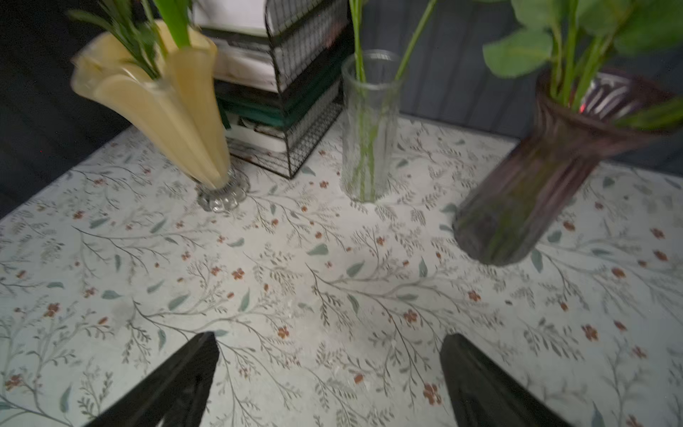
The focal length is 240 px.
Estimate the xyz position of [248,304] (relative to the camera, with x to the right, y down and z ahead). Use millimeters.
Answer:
(-113, 122, 329)

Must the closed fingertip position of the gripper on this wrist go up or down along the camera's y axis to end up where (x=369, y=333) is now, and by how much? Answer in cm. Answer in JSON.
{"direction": "down", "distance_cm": 9.6}

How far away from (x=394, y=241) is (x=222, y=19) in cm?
36.7

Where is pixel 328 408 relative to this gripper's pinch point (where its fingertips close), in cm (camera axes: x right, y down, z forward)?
(-0.8, 15.3, 16.7)

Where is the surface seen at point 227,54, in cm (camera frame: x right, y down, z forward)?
(-14.2, -19.8, 33.0)

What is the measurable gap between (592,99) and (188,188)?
56.7cm

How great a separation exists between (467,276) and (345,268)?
173mm

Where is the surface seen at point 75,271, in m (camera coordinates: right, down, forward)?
(-0.390, 0.090, 0.364)

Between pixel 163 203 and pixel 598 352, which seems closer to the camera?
pixel 598 352

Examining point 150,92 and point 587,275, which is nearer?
point 150,92

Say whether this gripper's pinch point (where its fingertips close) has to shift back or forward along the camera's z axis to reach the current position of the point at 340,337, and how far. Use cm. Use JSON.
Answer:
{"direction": "forward", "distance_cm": 20.7}

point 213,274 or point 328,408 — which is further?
point 213,274

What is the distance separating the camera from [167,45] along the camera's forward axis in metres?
0.29

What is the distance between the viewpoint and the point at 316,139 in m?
0.51

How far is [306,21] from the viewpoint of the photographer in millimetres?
352

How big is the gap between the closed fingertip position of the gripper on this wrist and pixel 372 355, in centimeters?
23.1

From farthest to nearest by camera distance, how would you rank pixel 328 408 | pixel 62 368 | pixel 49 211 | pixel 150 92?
pixel 49 211, pixel 62 368, pixel 328 408, pixel 150 92

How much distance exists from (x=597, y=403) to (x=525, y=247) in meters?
0.16

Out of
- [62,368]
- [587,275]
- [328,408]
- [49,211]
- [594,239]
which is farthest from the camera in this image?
[49,211]

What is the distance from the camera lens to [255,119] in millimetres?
399

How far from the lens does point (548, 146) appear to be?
0.715ft

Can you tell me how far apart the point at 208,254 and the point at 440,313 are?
346mm

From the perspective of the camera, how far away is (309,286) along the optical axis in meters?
0.34

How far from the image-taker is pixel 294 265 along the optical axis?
14.09 inches

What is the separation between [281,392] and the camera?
271 mm

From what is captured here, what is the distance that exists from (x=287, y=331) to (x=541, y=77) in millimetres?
368

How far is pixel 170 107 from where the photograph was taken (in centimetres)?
25.5
